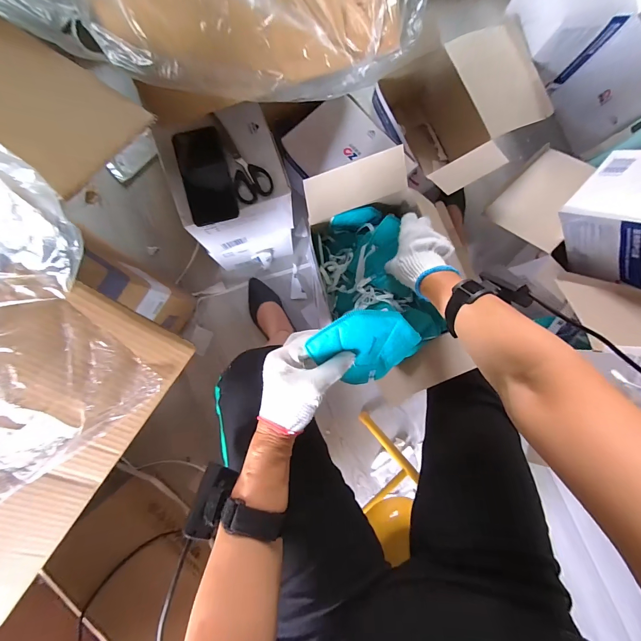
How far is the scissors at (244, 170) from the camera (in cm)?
55.9
